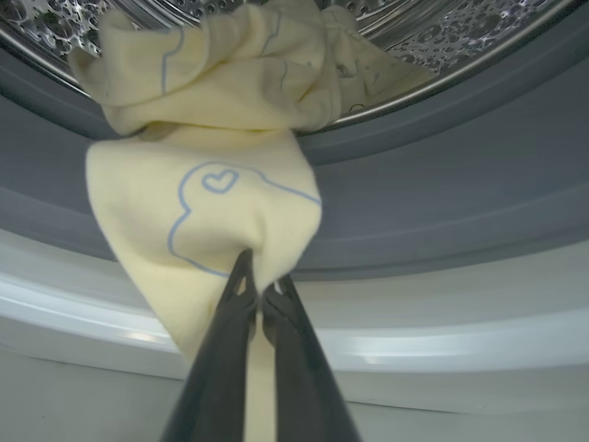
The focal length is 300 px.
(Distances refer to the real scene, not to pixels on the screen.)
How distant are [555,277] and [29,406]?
19.39 inches

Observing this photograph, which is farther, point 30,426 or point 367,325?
point 30,426

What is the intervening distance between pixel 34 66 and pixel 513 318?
240 millimetres

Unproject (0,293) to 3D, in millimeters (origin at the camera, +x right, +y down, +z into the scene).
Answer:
(-162, 41, 144)

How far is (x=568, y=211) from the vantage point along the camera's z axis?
0.077 m

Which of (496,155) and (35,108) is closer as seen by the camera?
(496,155)

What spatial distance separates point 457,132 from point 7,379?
1.682ft

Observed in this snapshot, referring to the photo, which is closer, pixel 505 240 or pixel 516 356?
pixel 505 240

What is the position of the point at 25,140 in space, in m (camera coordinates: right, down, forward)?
(-0.103, -0.031, 0.100)

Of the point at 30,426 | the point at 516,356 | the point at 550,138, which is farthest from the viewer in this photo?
the point at 30,426

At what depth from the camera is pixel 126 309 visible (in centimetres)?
16.1

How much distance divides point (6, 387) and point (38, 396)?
0.045 m

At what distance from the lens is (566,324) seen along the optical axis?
0.128 m

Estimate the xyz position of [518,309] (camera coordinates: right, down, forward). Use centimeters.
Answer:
(9.2, 3.7, 13.2)

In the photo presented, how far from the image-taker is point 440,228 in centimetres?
9.0

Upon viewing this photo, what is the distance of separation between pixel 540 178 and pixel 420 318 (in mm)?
93

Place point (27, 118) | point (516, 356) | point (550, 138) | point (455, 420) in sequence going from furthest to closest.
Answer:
point (455, 420) > point (516, 356) > point (27, 118) > point (550, 138)

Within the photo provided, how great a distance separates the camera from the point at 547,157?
0.269 ft

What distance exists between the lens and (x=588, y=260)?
0.105 m

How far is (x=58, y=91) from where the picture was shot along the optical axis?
0.395ft

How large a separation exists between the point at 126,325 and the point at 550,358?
0.204 m

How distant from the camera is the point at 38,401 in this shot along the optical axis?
31.6 centimetres

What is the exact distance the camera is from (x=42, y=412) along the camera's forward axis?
31.2 centimetres
